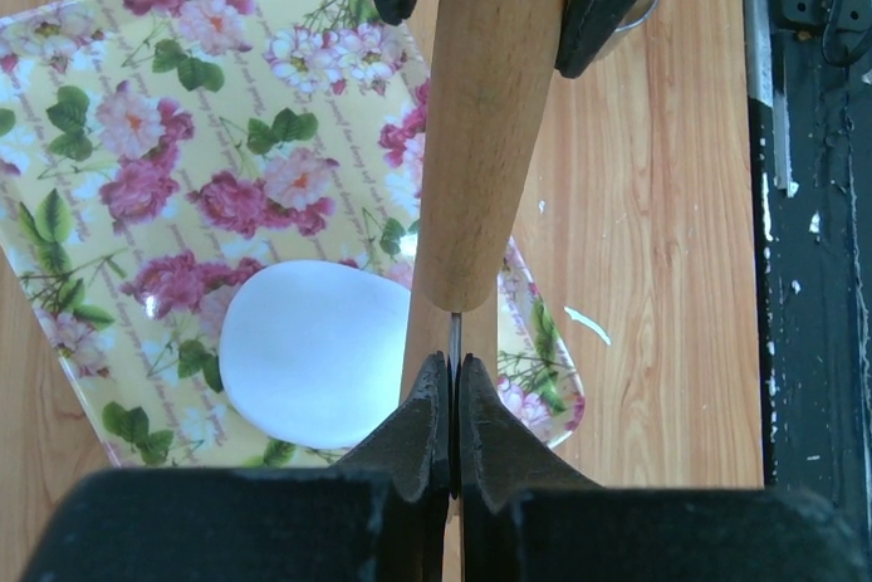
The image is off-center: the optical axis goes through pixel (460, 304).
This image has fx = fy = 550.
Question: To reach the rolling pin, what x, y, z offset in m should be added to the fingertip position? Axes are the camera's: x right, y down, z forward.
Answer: 0.007, -0.062, -0.061

